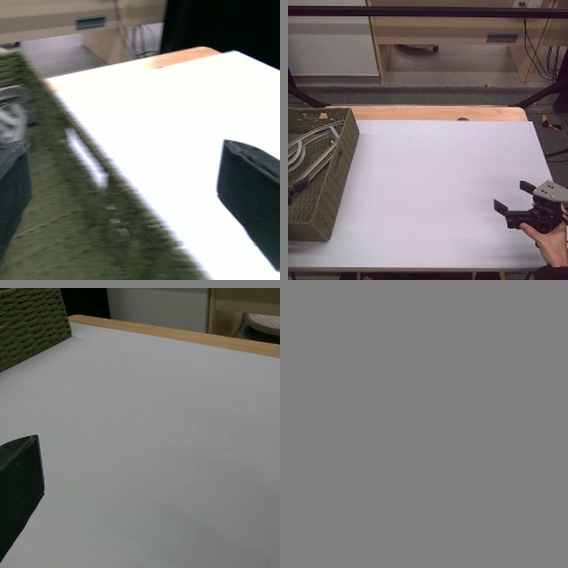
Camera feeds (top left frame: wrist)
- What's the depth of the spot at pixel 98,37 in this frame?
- 196.7 cm
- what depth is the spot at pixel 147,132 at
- 41.9 cm
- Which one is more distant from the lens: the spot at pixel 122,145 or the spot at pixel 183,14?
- the spot at pixel 183,14
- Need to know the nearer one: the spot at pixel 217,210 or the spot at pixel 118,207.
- the spot at pixel 118,207
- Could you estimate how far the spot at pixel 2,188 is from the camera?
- 6.8 cm
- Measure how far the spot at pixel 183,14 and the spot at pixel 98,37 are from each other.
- 73.3 cm
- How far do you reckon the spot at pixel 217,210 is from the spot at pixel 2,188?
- 29.7 cm
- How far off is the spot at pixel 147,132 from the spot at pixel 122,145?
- 5.5 cm
